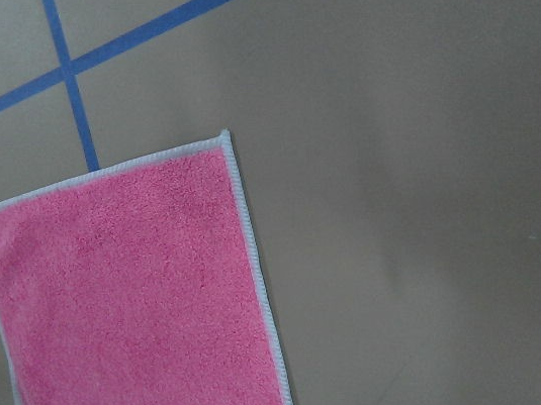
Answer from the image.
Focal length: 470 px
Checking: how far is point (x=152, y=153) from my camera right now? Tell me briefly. 296mm or so.
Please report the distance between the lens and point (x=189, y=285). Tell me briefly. 295mm, roughly.
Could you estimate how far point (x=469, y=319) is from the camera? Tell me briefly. 232mm or so.
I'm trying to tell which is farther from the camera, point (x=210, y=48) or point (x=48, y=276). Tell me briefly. Point (x=48, y=276), I'd say.
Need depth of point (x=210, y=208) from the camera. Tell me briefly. That's 282mm.
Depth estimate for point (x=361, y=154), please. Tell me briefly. I'd say 242mm.
